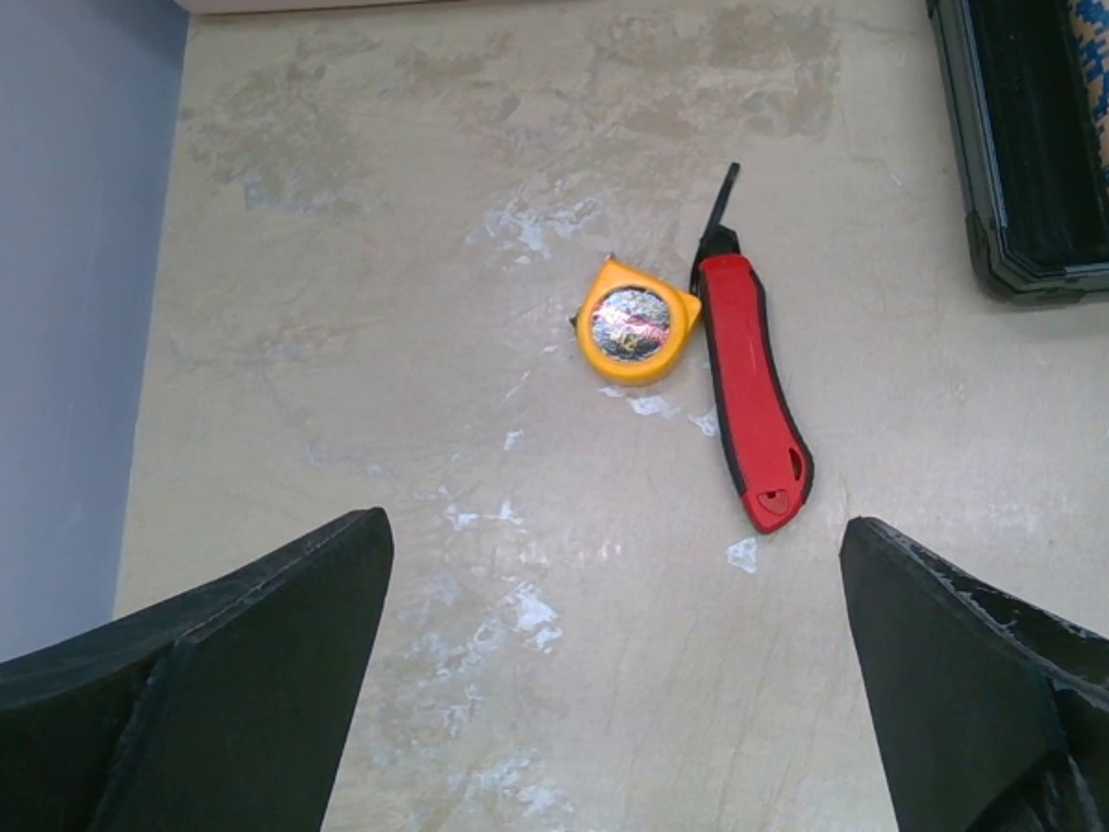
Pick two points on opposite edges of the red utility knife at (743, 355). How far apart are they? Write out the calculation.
Real span ~ 16.6 cm
Opposite edges: (710, 219), (784, 523)
Apparent span = sqrt((784 - 710)**2 + (523 - 219)**2) = 313 px
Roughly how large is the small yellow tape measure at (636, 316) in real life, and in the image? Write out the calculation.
Real span ~ 5.7 cm
Opposite edges: (609, 379), (654, 278)
Apparent span = sqrt((654 - 609)**2 + (379 - 278)**2) = 111 px
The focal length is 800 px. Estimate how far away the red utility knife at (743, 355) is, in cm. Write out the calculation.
Distance = focal length * real span / apparent span = 800 * 16.6 / 313 = 42.4 cm
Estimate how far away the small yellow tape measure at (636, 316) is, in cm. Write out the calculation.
Distance = focal length * real span / apparent span = 800 * 5.7 / 111 = 41.1 cm
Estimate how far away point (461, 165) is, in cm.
45.5
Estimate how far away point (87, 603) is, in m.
0.427
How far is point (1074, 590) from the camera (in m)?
0.381
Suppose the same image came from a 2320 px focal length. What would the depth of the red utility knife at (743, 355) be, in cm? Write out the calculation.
Distance = focal length * real span / apparent span = 2320 * 16.6 / 313 = 123.0 cm
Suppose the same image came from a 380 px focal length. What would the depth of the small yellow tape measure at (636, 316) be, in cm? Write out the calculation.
Distance = focal length * real span / apparent span = 380 * 5.7 / 111 = 19.5 cm
